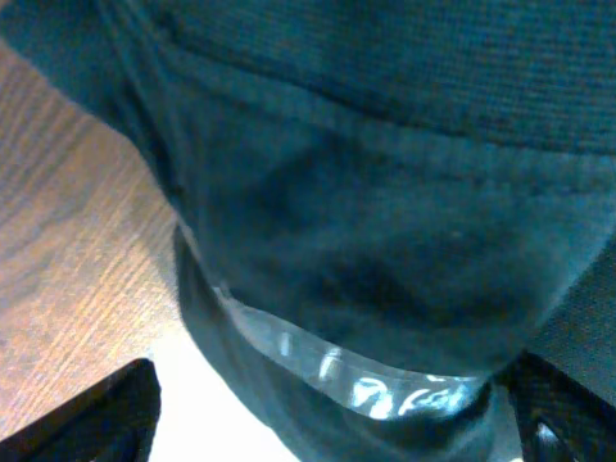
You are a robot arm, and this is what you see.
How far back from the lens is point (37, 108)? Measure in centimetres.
13.2 centimetres.
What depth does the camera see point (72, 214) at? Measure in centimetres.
15.2 centimetres.
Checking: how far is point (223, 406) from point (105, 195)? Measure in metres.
0.114 metres.
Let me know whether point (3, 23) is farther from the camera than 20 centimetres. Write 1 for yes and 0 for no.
0
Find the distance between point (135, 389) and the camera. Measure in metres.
0.086 metres.
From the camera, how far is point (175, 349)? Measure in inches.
7.2 inches.
